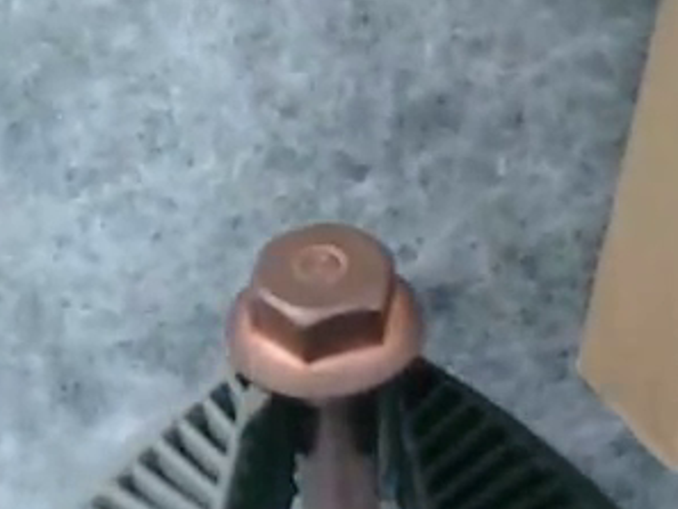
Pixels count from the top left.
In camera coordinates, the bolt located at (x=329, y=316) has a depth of 9.8 centimeters.
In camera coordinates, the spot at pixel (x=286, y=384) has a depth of 10.3 centimeters.
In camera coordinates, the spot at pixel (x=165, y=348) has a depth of 13.5 centimeters.
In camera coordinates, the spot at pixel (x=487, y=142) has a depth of 13.2 centimeters.
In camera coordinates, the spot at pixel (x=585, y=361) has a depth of 13.0 centimeters.
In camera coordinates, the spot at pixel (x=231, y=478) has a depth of 10.0 centimeters.
